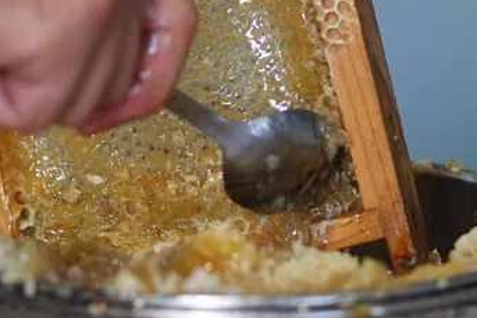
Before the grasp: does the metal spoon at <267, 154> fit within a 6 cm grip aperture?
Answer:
yes
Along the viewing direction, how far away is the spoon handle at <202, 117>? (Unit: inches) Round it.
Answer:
23 in
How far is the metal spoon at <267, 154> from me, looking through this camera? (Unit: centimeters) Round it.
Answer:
61 cm
